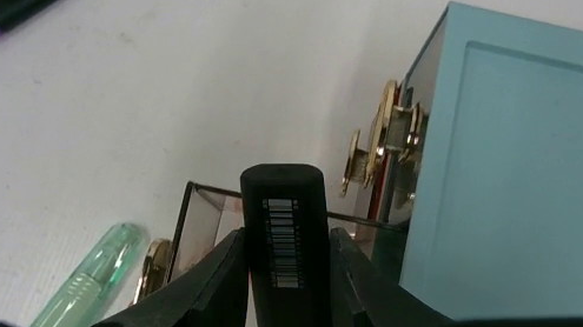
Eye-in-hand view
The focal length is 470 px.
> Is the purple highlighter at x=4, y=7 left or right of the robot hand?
left
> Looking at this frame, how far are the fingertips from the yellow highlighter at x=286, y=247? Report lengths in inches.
approximately 0.5 in
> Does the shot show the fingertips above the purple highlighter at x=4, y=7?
no
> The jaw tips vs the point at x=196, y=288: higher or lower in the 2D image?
higher
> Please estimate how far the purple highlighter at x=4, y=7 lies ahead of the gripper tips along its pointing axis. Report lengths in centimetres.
approximately 19.9 cm
